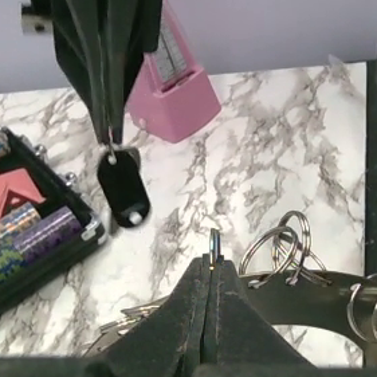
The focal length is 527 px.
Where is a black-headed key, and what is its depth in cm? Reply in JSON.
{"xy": [122, 188], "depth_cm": 27.8}
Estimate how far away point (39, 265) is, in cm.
52.5
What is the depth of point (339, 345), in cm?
43.3
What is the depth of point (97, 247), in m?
0.566
